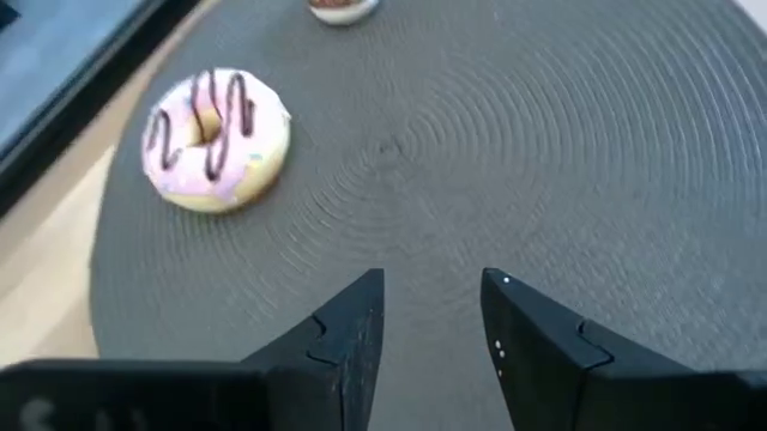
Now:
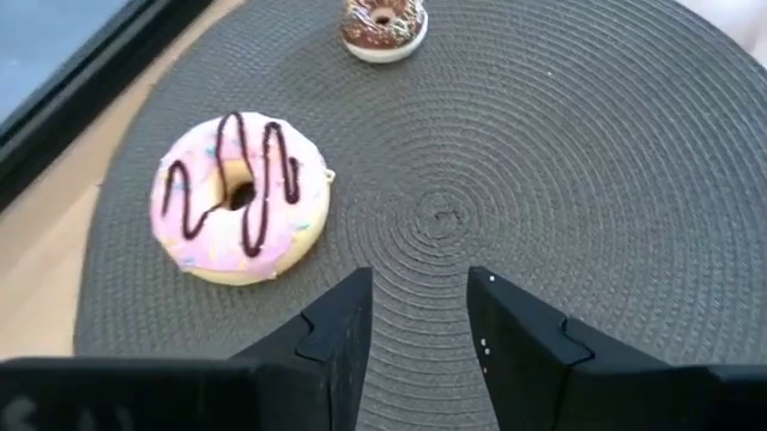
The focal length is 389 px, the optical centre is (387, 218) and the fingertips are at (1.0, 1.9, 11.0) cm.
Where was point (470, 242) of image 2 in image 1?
[409, 169]
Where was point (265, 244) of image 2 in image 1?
[224, 171]
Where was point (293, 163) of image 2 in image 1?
[249, 104]
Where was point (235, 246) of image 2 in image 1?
[201, 173]
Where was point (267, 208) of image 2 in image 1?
[227, 142]
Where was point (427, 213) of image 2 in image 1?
[372, 146]
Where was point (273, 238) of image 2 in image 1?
[232, 166]
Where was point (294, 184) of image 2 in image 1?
[249, 122]
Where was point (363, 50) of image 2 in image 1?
[325, 13]
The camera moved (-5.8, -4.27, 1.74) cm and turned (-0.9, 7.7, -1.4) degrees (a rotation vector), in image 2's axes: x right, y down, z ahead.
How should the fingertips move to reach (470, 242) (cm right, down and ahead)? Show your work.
Same point in image 1: (409, 169)
Lens distortion: small
With the camera's turn undone = (409, 169) rotated by (0.9, -7.7, 1.4) degrees = (358, 163)
Parallax in x = 358 - 470 = -112 px
Pixels from centre = 358 - 387 = -29 px
Depth = (focal length · move right - pixels from centre · move ahead) / parallax = (389 · (-5.8) - (-29) · 1.74) / (-112) = (-2256.2 - (-50.46)) / (-112) = -2205.74 / (-112) = 19.7 cm
Right of the camera = (x - centre x) · depth / focal length = (470 - 387) · 19.7 / 389 = 4.2 cm
Down from the camera = (y - centre y) · depth / focal length = (242 - 218) · 19.7 / 389 = 1.2 cm
Offset = (right, down, depth) - fingertips = (4.2, 1.2, 19.7) - (1.0, 1.9, 11.0) = (3.2, -0.7, 8.7) cm
Between the fingers? no
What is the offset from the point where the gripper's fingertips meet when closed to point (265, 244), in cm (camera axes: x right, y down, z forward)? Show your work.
Same point in image 1: (224, 171)
Lens distortion: small
With the camera's turn undone = (224, 171) rotated by (0.9, -7.7, 1.4) degrees = (159, 156)
Parallax in x = 159 - 265 = -106 px
Pixels from centre = 159 - 387 = -228 px
Depth = (focal length · move right - pixels from centre · move ahead) / parallax = (389 · (-5.8) - (-228) · 1.74) / (-106) = (-2256.2 - (-396.72)) / (-106) = -1859.48 / (-106) = 17.5 cm
Right of the camera = (x - centre x) · depth / focal length = (265 - 387) · 17.5 / 389 = -5.5 cm
Down from the camera = (y - centre y) · depth / focal length = (244 - 218) · 17.5 / 389 = 1.2 cm
Offset = (right, down, depth) - fingertips = (-5.5, 1.2, 17.5) - (1.0, 1.9, 11.0) = (-6.5, -0.7, 6.5) cm
Between the fingers? no
